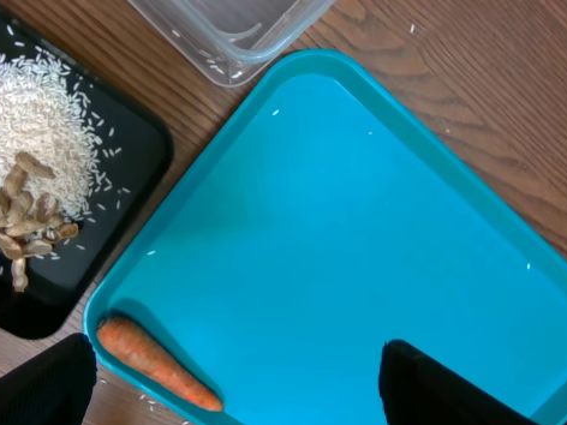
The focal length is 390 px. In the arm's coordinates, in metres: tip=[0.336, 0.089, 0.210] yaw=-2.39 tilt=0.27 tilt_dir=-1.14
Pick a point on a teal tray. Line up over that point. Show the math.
Teal tray: at (329, 244)
Where the gripper would land: (213, 206)
Offset right in the image ≈ 0.094 m
Offset up in the image ≈ -0.031 m
Image right, in the arm's axes = (cos(yaw), sin(yaw)) = (cos(-2.39), sin(-2.39)) = (-0.731, -0.683)
Image up, in the arm's axes = (-sin(yaw), cos(yaw)) = (0.683, -0.731)
Move = offset right × image right + offset up × image up = 0.094 × (-0.731, -0.683) + (-0.031) × (0.683, -0.731) = (-0.090, -0.042) m
Goal = tip + move = (0.336, 0.089) + (-0.090, -0.042) = (0.246, 0.047) m
Length of the move = √((-0.090)² + (-0.042)²) = 0.099 m
Lined up before the move (within 0.02 m)? 0.099 ≥ 0.02, so no
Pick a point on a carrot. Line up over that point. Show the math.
Carrot: at (126, 341)
Where the gripper would land: (213, 206)
Offset right in the image ≈ -0.066 m
Offset up in the image ≈ -0.100 m
Image right, in the arm's axes = (cos(yaw), sin(yaw)) = (cos(-2.39), sin(-2.39)) = (-0.731, -0.683)
Image up, in the arm's axes = (-sin(yaw), cos(yaw)) = (0.683, -0.731)
Move = offset right × image right + offset up × image up = -0.066 × (-0.731, -0.683) + (-0.100) × (0.683, -0.731) = (-0.020, 0.118) m
Goal = tip + move = (0.336, 0.089) + (-0.020, 0.118) = (0.316, 0.207) m
Length of the move = √((-0.020)² + 0.118²) = 0.120 m
Lined up before the move (within 0.02 m)? 0.120 ≥ 0.02, so no
